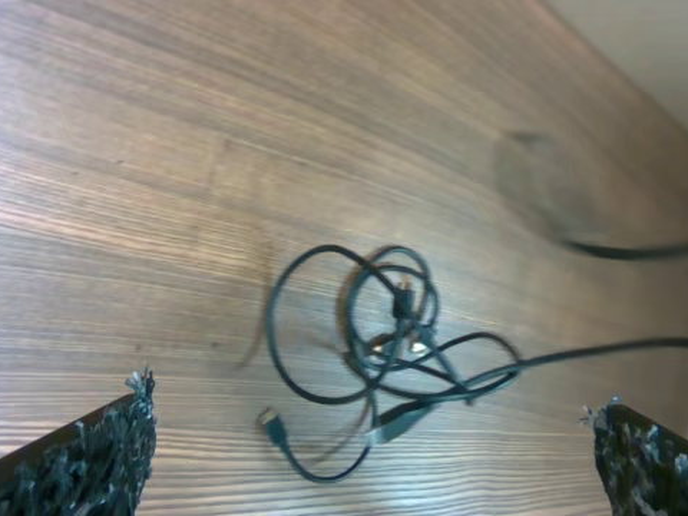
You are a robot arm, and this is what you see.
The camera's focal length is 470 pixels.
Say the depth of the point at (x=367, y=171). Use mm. Estimated at 424 mm.
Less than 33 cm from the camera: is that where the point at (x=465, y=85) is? no
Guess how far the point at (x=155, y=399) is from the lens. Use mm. It's 352 mm away.
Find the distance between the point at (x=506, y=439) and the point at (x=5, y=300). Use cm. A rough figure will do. It's about 52 cm.
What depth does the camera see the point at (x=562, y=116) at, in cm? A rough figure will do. Depth: 56 cm.
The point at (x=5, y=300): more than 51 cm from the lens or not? no
